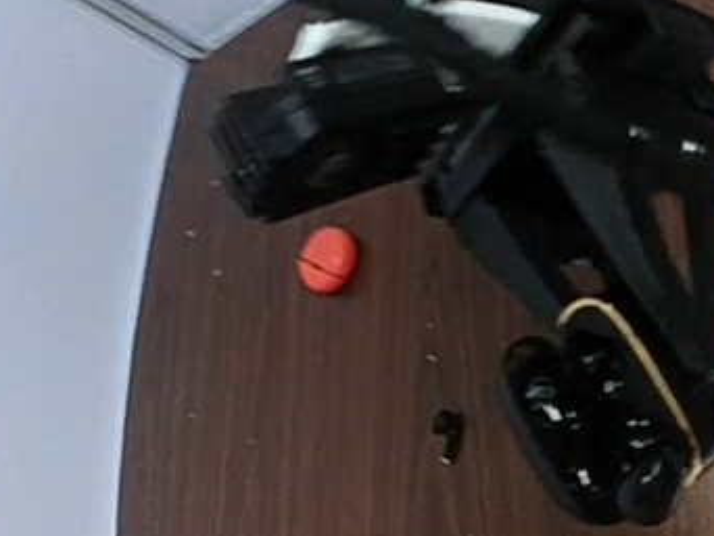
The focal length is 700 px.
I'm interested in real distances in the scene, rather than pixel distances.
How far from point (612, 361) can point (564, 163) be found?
0.169 ft

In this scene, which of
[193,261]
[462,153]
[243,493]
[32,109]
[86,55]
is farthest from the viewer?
[86,55]

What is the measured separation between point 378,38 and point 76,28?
80.2cm

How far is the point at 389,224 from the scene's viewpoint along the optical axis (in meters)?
0.520

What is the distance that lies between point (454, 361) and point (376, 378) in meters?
0.066

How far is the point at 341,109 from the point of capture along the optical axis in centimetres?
14.9

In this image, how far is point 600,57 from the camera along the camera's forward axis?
17.3 cm

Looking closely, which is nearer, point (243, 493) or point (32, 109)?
point (243, 493)

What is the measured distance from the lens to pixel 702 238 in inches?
6.85

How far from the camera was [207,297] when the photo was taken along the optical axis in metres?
0.673

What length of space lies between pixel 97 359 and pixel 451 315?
47.4 cm

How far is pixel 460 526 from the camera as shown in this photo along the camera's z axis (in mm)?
395

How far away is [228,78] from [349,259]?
0.387 meters

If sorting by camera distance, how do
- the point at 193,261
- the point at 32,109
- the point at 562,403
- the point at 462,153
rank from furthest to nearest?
the point at 32,109
the point at 193,261
the point at 462,153
the point at 562,403

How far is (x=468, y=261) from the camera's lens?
0.453 metres

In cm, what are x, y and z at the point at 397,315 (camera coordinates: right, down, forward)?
(2.8, 3.3, 48.5)

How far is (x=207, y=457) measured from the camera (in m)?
0.597

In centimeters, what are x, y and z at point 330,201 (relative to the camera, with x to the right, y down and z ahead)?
(-0.6, -1.6, 17.2)

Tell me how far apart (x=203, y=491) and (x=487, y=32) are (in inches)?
20.02

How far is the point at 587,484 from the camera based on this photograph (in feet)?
0.535

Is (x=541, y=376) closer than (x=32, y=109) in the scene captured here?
Yes

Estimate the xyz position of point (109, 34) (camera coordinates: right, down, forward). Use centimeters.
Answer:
(-33.6, -30.2, 86.5)

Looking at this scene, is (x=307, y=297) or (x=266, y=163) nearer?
(x=266, y=163)
